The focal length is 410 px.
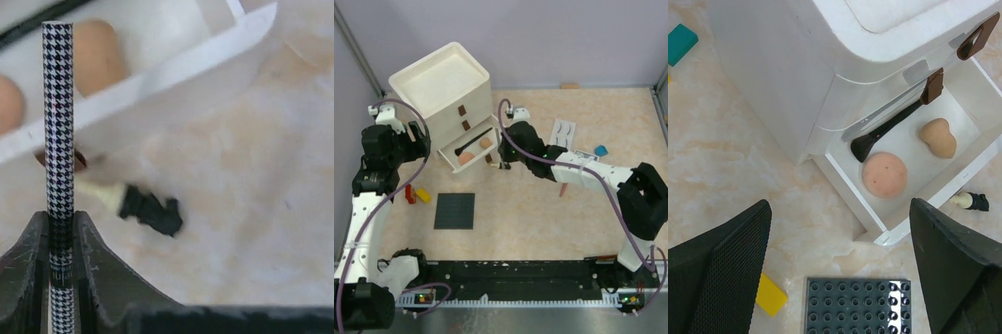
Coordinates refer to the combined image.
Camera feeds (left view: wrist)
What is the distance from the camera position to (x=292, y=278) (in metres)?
0.27

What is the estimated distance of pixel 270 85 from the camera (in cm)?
28.0

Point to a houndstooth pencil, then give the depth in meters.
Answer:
[57, 123], 0.114 meters

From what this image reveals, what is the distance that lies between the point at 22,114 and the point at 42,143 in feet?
0.27

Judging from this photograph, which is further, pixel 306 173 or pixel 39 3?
pixel 39 3

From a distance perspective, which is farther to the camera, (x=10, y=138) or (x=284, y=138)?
(x=284, y=138)

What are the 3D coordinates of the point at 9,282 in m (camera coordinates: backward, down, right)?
(-0.079, 0.024, -0.032)

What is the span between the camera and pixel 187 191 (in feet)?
0.91

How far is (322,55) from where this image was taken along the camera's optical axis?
280 millimetres

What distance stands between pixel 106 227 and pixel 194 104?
0.329 ft

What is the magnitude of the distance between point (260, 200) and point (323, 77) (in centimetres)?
8.5

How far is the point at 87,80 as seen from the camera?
0.828ft

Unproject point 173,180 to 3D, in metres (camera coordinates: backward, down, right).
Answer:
(-0.279, 0.009, 0.003)

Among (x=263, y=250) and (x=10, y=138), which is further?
(x=263, y=250)

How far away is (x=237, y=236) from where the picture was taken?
27.1cm

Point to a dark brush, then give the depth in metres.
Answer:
(53, 10), 0.284 metres

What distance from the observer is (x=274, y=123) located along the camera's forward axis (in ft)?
0.91

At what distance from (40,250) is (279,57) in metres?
0.23

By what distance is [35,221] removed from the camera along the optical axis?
0.406ft
